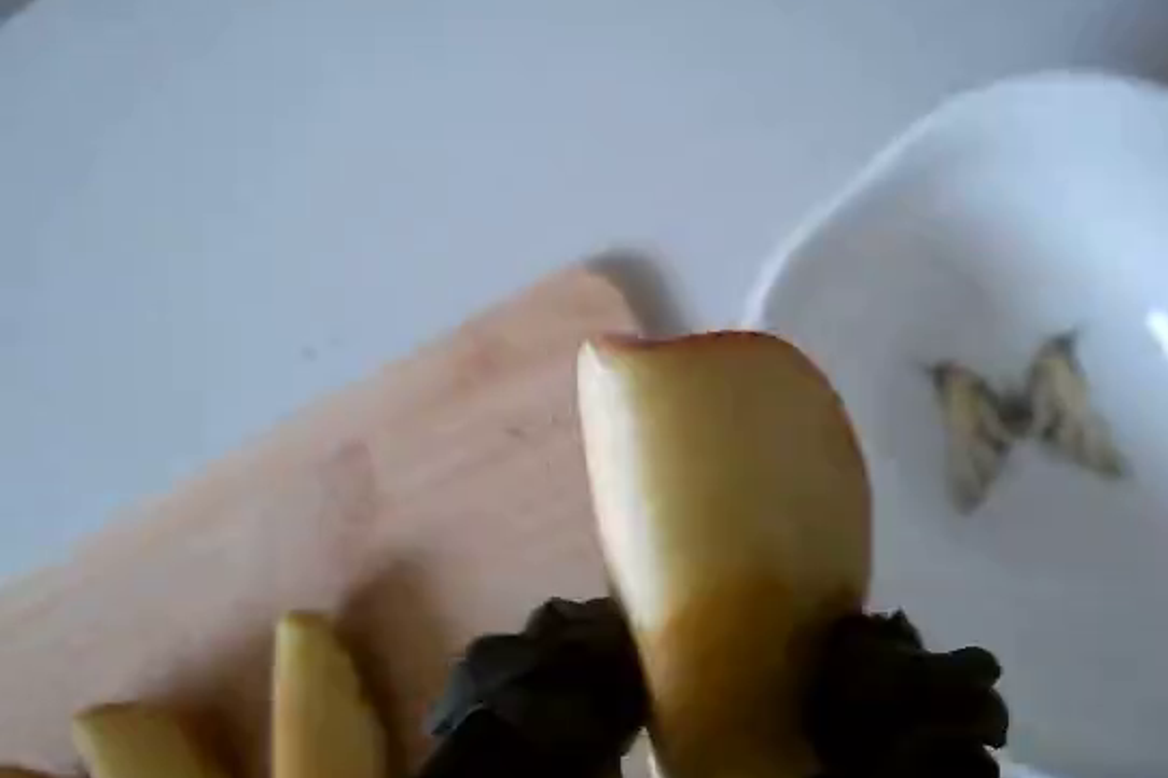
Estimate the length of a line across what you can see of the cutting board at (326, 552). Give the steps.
Physical size ~ 10.4 cm
Opposite edges: (261, 440), (425, 719)
Apparent size = sqrt((425 - 261)**2 + (719 - 440)**2) = 324 px
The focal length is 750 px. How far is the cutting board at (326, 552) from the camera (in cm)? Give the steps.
Depth = focal length * physical size / apparent size = 750 * 10.4 / 324 = 24.1 cm
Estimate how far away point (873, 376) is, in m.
0.215
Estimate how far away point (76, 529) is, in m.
0.258
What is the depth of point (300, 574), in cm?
23.8
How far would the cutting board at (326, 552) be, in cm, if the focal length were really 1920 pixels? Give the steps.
Depth = focal length * physical size / apparent size = 1920 * 10.4 / 324 = 61.6 cm
